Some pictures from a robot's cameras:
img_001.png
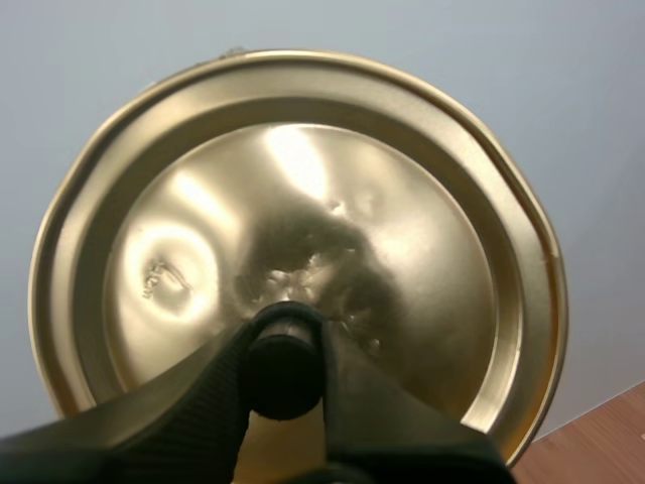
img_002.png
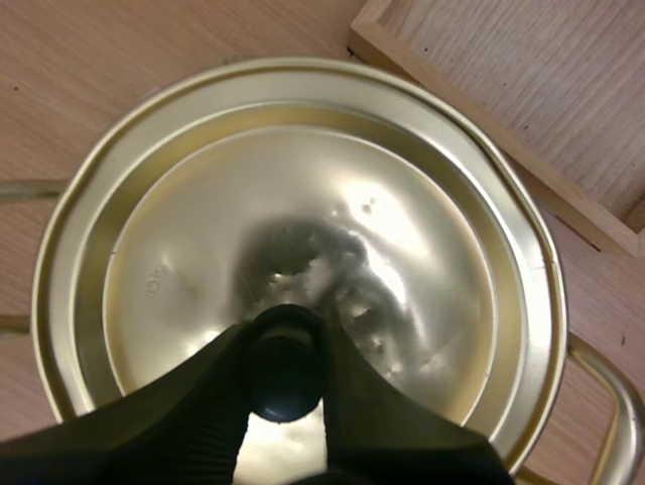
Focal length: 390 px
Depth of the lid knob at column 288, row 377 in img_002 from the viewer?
about 10.4 cm
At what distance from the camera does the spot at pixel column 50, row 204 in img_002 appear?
about 20.0 cm
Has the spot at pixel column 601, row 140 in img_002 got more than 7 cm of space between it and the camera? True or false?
true
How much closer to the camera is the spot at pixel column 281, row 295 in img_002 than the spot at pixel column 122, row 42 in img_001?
15.7 cm
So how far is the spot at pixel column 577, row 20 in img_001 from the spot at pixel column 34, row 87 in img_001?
about 45.4 cm
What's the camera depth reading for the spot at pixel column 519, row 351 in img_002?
about 12.6 cm
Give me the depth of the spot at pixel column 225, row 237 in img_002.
about 13.0 cm
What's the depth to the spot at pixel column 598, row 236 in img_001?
about 44.9 cm
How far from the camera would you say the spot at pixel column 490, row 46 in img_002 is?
about 17.6 cm
